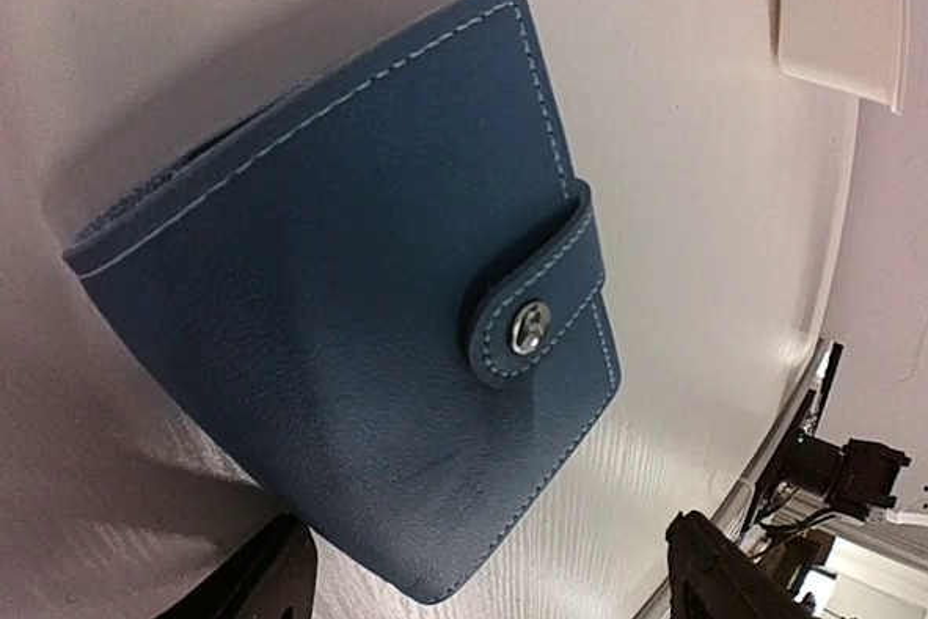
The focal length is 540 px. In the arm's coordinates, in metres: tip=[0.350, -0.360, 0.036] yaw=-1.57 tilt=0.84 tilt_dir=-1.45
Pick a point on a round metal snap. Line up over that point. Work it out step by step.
Round metal snap: pixel (531, 324)
Where the gripper would land: (451, 525)
Offset right in the image ≈ 0.016 m
Offset up in the image ≈ 0.041 m
Image right, in the arm's axes = (cos(yaw), sin(yaw)) = (cos(-1.57), sin(-1.57)) = (0.001, -1.000)
Image up, in the arm's axes = (-sin(yaw), cos(yaw)) = (1.000, 0.001)
Move = offset right * image right + offset up * image up = 0.016 * (0.001, -1.000) + 0.041 * (1.000, 0.001) = (0.041, -0.016) m
Goal = tip + move = (0.350, -0.360) + (0.041, -0.016) = (0.391, -0.376) m
Distance to move = sqrt(0.041^2 + (-0.016)^2) = 0.044 m
Already lined up (within 0.02 m)? 0.044 >= 0.02, so no
